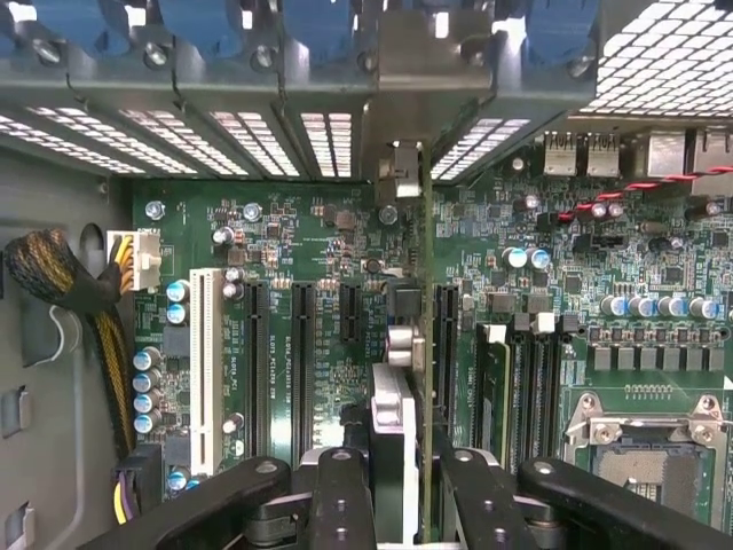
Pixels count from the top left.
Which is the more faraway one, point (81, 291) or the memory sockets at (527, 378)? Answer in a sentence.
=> Measured from the camera, the farther of point (81, 291) and the memory sockets at (527, 378) is the memory sockets at (527, 378).
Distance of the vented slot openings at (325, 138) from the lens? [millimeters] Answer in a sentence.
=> Along the camera's viewing axis, the vented slot openings at (325, 138) is 123 mm out.
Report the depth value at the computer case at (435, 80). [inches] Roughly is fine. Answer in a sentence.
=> Measured from the camera, the computer case at (435, 80) is 3 in away.
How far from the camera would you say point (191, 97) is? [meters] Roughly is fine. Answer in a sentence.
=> From the viewpoint of this photo, point (191, 97) is 0.09 m away.
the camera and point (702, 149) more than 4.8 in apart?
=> Yep.
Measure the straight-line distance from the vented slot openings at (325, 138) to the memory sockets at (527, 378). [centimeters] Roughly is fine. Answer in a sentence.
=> Measured point to point, the vented slot openings at (325, 138) and the memory sockets at (527, 378) are 14 cm apart.
